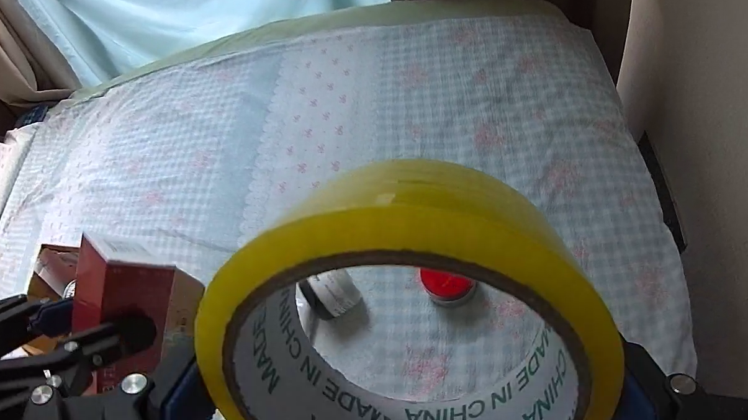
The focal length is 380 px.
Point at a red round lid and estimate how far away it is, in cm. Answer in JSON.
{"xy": [441, 285], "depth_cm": 34.9}
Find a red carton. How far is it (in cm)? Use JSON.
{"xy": [120, 276], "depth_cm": 13.3}
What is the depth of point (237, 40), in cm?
71.0
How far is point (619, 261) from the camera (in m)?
0.36
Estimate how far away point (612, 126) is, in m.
0.46
